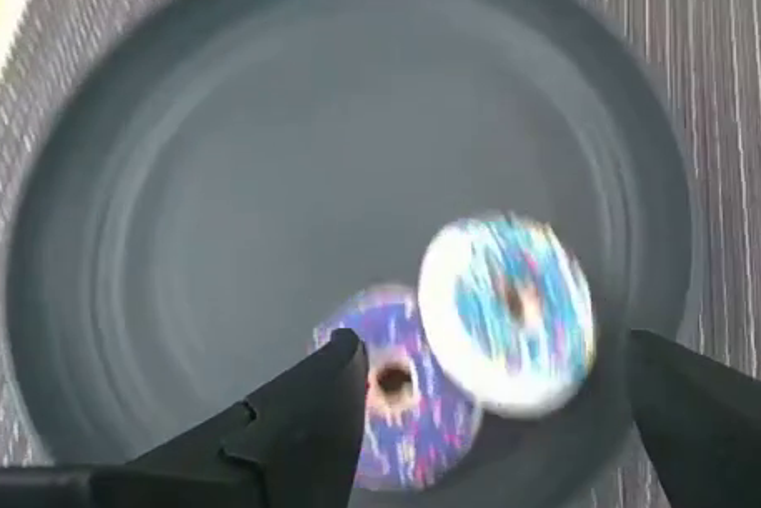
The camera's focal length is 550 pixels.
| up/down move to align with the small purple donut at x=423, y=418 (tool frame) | 29mm down |
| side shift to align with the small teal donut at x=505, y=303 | 4mm right |
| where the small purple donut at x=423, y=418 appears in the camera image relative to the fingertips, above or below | below |
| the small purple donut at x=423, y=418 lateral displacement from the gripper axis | 16mm left |
